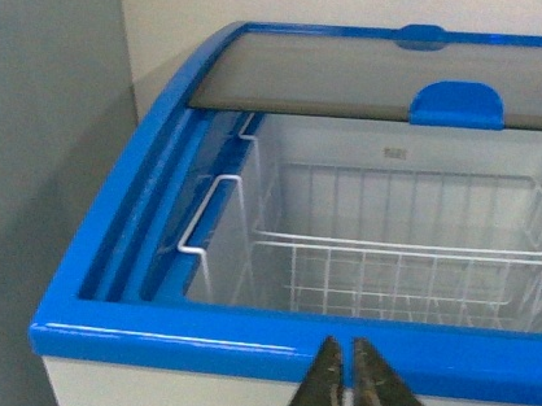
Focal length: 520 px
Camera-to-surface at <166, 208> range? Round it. 15 inches
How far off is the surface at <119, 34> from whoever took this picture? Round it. 31 inches
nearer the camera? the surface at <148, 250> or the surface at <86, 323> the surface at <86, 323>
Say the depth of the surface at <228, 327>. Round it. 11 inches
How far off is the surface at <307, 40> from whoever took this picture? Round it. 27 inches
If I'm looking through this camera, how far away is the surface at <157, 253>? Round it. 14 inches
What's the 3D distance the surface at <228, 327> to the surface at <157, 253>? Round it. 4 inches
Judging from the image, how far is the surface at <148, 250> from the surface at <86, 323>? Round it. 3 inches
